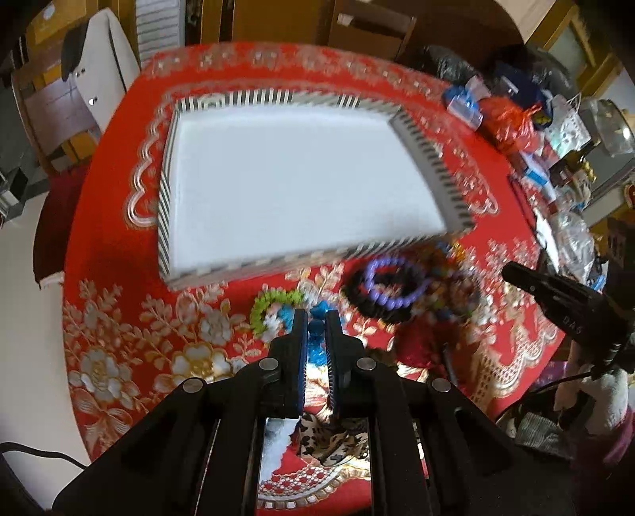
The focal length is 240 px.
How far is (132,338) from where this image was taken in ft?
0.505

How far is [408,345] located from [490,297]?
163 millimetres

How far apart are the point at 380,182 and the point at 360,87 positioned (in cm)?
26.0

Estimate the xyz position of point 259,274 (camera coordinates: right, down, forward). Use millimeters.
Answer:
(-44, 12, 194)

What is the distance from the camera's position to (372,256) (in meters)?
0.237

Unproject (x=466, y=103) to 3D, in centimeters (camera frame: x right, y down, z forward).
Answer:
(38.2, -39.2, 43.2)

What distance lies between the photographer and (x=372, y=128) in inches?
12.67

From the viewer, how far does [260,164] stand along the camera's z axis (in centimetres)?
24.5

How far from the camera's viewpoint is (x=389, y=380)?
0.067 metres

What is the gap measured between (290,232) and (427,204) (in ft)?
0.614

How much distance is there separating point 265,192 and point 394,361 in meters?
0.200

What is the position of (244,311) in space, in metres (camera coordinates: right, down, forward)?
(-0.057, 0.042, 0.190)

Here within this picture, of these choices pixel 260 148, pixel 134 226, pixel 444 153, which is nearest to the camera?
pixel 134 226

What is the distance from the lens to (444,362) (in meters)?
0.199

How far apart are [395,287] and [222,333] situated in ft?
0.537

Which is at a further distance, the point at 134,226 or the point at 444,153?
the point at 444,153

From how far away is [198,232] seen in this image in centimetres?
20.1

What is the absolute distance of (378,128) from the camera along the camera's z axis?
32.7cm

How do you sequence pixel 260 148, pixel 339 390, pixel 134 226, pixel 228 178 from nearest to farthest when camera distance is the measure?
1. pixel 339 390
2. pixel 134 226
3. pixel 228 178
4. pixel 260 148

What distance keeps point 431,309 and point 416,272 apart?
1.71 inches

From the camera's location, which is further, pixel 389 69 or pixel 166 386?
pixel 389 69

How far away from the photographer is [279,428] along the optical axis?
0.126 meters

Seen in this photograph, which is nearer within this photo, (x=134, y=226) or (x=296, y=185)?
(x=134, y=226)
